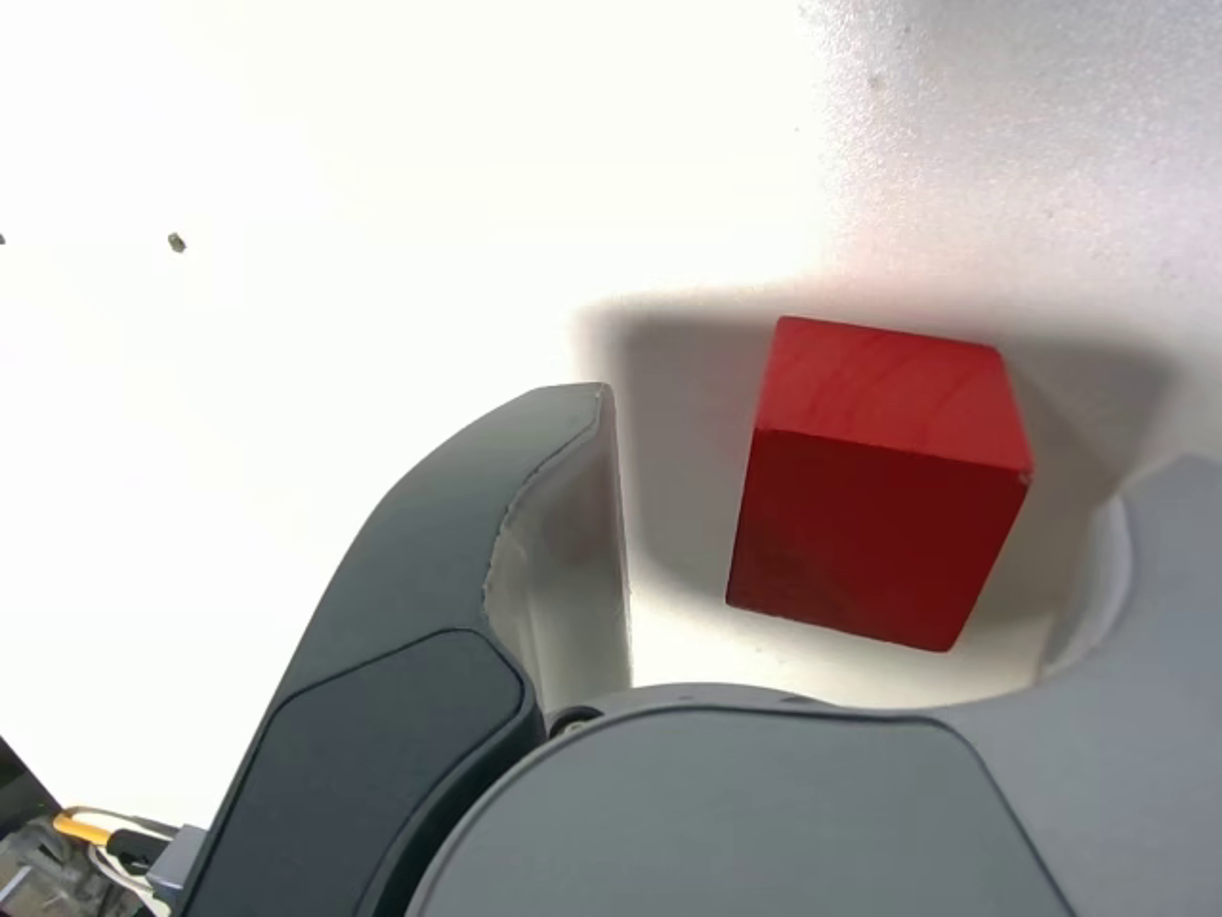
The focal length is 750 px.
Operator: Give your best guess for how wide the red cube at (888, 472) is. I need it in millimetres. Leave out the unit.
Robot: 38
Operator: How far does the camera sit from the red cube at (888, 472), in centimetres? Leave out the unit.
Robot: 10.7
